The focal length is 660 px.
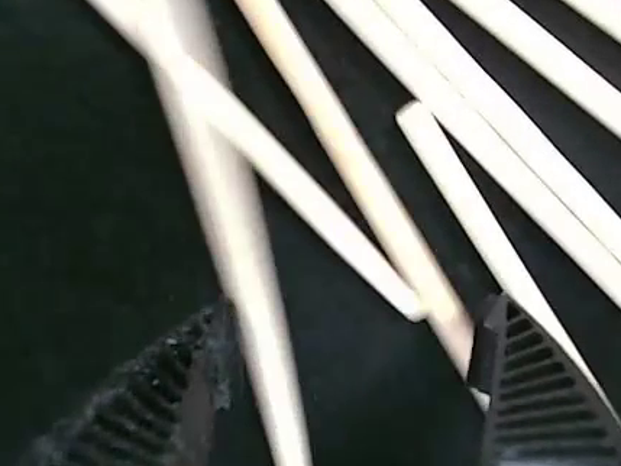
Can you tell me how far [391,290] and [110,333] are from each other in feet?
0.185

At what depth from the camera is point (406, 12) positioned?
0.384 ft

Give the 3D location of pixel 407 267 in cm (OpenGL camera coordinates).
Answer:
(1.9, -0.7, -13.1)

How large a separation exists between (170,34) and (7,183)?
0.041m

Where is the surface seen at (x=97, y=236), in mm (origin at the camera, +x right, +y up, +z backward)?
(-41, -1, -124)

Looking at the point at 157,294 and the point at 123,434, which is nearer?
the point at 123,434

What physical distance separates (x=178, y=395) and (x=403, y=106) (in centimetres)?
6.6

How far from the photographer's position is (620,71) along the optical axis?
12.6cm

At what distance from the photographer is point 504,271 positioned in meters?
0.132

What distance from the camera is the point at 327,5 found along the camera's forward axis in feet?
0.387

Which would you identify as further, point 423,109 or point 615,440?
point 423,109

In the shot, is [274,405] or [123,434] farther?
[274,405]

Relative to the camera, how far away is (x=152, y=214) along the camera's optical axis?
0.408 ft

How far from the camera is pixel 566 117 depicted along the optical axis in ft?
0.418

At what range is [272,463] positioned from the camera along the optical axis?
5.51 inches

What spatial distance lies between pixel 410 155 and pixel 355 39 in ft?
0.078

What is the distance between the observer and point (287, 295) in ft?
0.429

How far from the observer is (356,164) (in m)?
0.125

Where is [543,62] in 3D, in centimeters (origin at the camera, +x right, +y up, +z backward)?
(4.3, 3.1, -12.3)

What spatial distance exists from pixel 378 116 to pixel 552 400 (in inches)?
2.27
